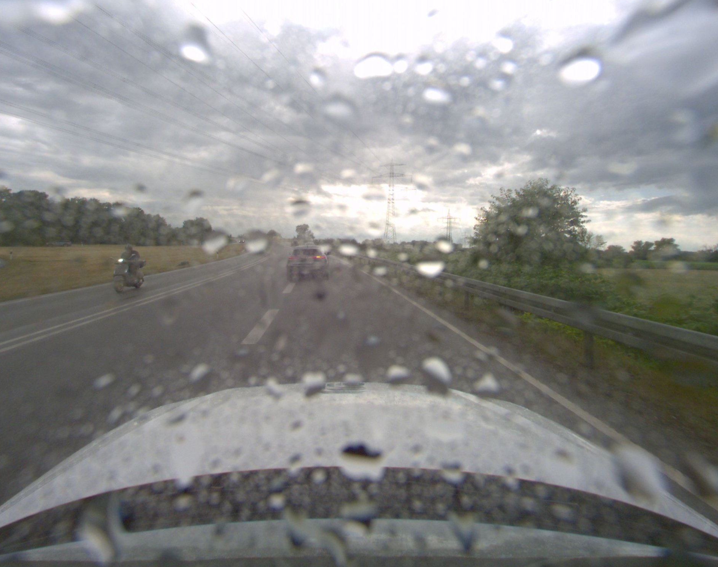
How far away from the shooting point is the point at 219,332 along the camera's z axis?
6569 millimetres

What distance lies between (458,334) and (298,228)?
29.6ft

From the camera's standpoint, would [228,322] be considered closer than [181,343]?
No

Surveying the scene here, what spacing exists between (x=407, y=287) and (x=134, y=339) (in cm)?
911

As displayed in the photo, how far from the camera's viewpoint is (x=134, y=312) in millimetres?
8670

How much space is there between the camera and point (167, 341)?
6.05 metres

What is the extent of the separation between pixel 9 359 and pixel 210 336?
2.81m

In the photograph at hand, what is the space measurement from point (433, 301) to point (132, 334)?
23.1ft

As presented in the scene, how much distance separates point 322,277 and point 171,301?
5.63 meters

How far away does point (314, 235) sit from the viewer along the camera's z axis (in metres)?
14.1

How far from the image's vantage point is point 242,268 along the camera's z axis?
2461 centimetres

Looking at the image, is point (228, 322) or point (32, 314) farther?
point (32, 314)

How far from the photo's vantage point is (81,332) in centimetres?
659

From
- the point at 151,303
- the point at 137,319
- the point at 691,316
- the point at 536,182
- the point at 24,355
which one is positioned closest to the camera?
the point at 24,355

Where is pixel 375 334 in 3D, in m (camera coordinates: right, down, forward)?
(0.25, 0.82, 6.34)

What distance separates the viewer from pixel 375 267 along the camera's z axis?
932 inches

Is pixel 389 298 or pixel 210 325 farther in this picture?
pixel 389 298

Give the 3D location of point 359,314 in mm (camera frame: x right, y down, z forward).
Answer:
(-3, 650, 8233)

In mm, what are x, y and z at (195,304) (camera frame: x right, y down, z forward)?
(-4397, 556, 9687)

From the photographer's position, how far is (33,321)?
299 inches

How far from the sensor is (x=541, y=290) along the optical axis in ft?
37.0

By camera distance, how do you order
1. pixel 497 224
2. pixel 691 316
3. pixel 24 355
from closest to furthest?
1. pixel 24 355
2. pixel 691 316
3. pixel 497 224

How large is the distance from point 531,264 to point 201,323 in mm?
12299
